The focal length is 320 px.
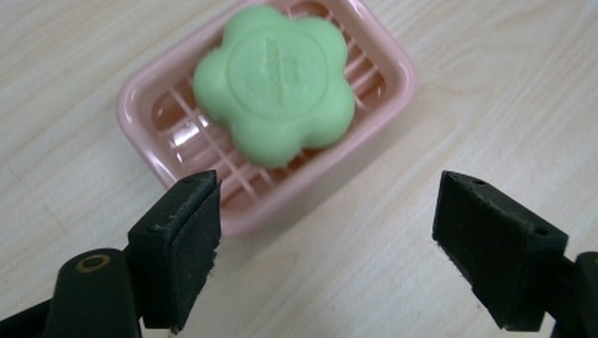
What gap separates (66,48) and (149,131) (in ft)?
0.266

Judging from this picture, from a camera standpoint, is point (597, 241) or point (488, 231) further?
point (597, 241)

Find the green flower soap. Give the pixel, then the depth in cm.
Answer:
(275, 85), 12.2 cm

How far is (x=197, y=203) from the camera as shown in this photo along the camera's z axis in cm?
7.9

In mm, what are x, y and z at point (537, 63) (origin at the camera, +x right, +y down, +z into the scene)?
(142, -63, 192)

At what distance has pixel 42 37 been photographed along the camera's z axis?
0.170 m

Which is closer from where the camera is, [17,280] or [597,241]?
[17,280]

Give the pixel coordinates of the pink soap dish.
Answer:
[170,152]

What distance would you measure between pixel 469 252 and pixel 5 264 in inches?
7.85

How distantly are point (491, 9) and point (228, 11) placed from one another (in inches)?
6.18

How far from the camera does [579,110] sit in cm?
19.0

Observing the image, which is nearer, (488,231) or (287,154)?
(488,231)

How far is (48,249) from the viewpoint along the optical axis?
15.6 cm

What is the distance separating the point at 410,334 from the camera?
0.539ft

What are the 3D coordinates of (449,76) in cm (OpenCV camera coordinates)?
(8.7, -5.3, 18.6)

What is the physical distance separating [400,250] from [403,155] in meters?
0.051

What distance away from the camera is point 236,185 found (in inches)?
5.99

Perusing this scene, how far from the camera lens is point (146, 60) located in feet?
0.568

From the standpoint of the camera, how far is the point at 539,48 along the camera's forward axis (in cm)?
19.3
